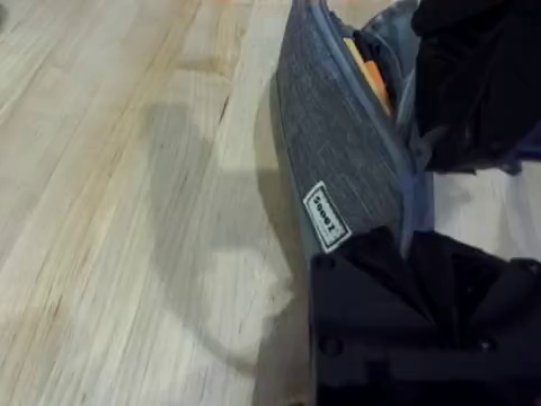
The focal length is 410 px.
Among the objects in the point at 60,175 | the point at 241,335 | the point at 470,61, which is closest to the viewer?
the point at 470,61

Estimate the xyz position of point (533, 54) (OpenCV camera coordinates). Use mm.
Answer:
(84, -47, 125)

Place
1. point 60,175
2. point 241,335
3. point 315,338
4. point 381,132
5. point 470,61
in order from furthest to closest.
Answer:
point 60,175, point 241,335, point 381,132, point 470,61, point 315,338

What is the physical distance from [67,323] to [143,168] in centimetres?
10.6

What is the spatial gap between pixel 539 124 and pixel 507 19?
0.124ft

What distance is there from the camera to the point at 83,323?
0.746ft

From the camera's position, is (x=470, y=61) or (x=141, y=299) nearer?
(x=470, y=61)

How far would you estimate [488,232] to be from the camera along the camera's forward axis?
0.292m

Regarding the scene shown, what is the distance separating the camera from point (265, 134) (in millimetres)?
313

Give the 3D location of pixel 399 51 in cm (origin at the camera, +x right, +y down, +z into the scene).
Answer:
(8.9, -10.4, 27.7)

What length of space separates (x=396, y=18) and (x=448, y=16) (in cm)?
13.7

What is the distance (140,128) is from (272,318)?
0.539 feet

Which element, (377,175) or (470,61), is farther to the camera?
(377,175)

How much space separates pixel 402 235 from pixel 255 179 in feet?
0.429

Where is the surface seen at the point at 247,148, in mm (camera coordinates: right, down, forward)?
(-17, -40, 304)

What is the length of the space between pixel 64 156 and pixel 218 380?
0.175 metres

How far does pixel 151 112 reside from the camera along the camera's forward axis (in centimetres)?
31.0

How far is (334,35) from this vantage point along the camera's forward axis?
0.212 m

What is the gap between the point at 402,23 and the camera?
10.80 inches

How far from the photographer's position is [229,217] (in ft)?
0.893

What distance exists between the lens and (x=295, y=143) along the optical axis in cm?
22.7

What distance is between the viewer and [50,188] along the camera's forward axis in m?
0.267

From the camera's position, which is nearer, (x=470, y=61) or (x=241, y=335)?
(x=470, y=61)
